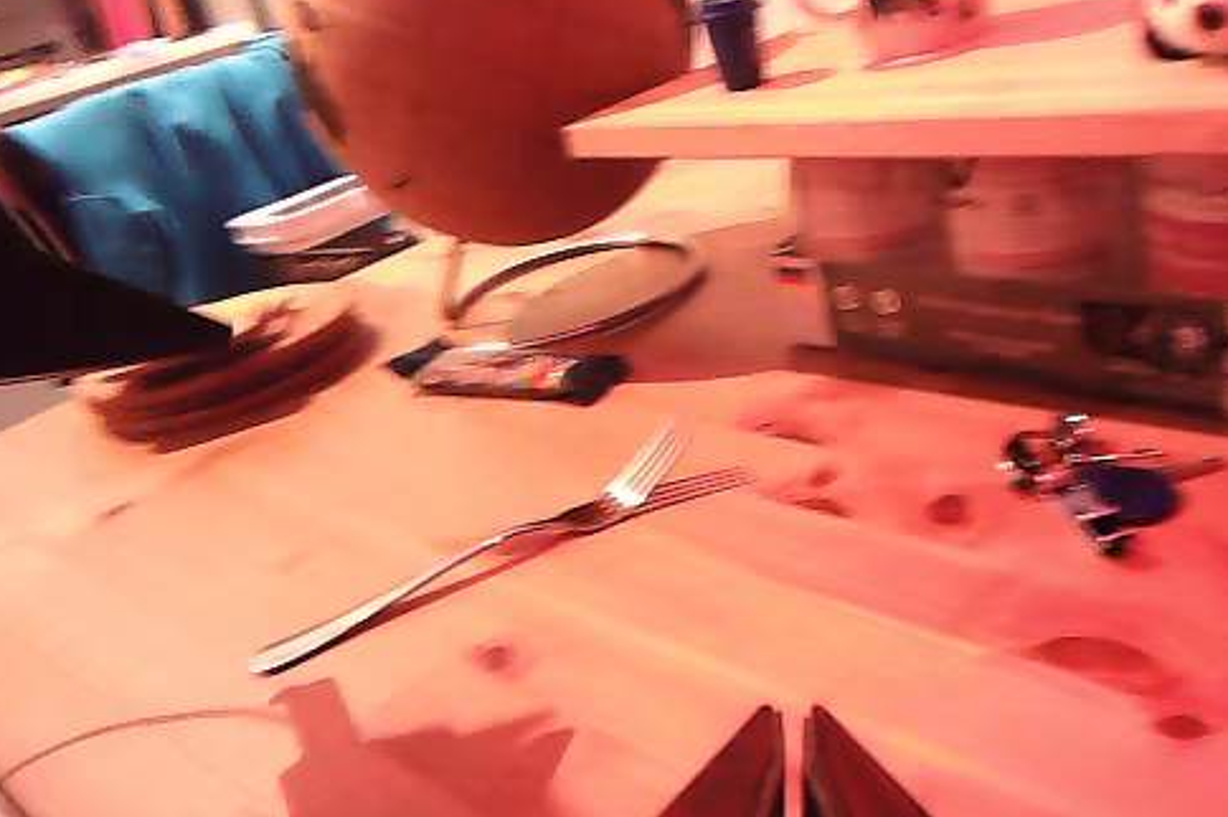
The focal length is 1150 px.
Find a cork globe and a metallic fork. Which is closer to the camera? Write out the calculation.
Cork globe: pixel (460, 19), depth ≈ 63.6 cm
Metallic fork: pixel (630, 488), depth ≈ 55.8 cm
Compare the depths: 55.8 < 63.6
Closer to the camera: metallic fork
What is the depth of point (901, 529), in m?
0.477
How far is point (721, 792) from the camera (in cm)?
10.7
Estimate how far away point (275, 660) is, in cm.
49.2
